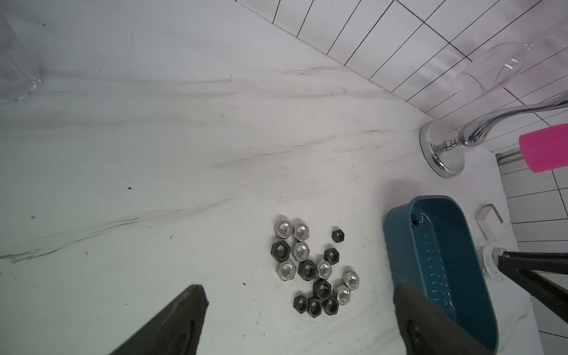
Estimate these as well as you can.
> How far in front of the tool tip does the black nut at <330, 254> sit along the tool axis, ignoring sideways offset? Answer in a sentence.
Along the tool axis, the black nut at <330, 254> sits beyond the tool tip by 16.4 centimeters.
> How far in front of the tool tip does the shiny hexagonal nut at <350, 279> sit along the tool axis, ignoring sideways offset? Answer in a sentence.
Along the tool axis, the shiny hexagonal nut at <350, 279> sits beyond the tool tip by 14.9 centimeters.
> left or right of the gripper, the black nut at <330, 254>? Answer in a sentence.
The side of the gripper that the black nut at <330, 254> is on is the right.
> Does the shiny hexagonal nut at <350, 279> lie left or right of the jaws? Answer in a sentence.
Relative to the end effector, the shiny hexagonal nut at <350, 279> falls on the right.
